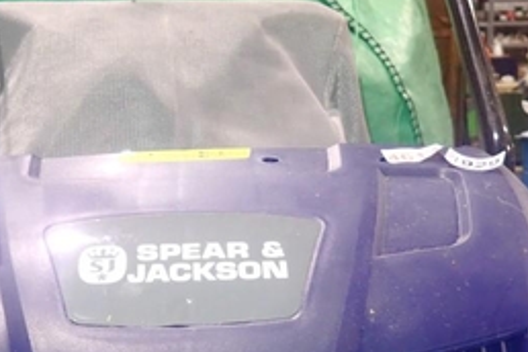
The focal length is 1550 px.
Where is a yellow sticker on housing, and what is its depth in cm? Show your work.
Pixel: (189, 154)
Edge pixels: (121, 156), (250, 152)
Size in the image = √((250 − 121)² + (156 − 152)²) = 129 px
True size ≈ 7.7 cm
Distance = focal length × true size ÷ size in the image = 1550 × 7.7 ÷ 129 = 92.5 cm
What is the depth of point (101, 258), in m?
0.825
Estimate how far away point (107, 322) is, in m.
0.802
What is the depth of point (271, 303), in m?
0.806
